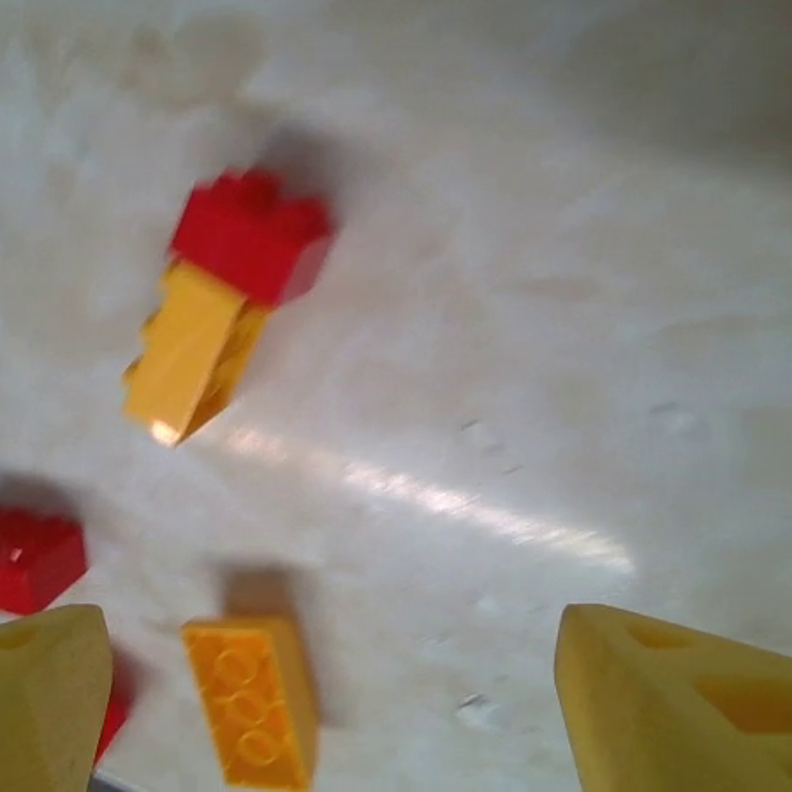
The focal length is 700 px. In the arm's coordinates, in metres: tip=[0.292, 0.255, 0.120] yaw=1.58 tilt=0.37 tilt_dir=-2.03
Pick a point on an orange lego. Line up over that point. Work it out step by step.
Orange lego: pixel (252, 696)
Where the gripper would land: (459, 395)
Offset right in the picture: about -0.059 m
Offset up in the picture: about -0.102 m
Picture right, in the arm's axes = (cos(yaw), sin(yaw)) = (cos(1.58), sin(1.58)) = (-0.009, 1.000)
Picture up, in the arm's axes = (-sin(yaw), cos(yaw)) = (-1.000, -0.009)
Move = offset right * picture right + offset up * picture up = -0.059 * (-0.009, 1.000) + (-0.102) * (-1.000, -0.009) = (0.103, -0.058) m
New position = tip + move = (0.292, 0.255) + (0.103, -0.058) = (0.395, 0.197) m
Length of the move = sqrt(0.103^2 + (-0.058)^2) = 0.118 m
Already lined up (within 0.02 m)? 0.118 >= 0.02, so no
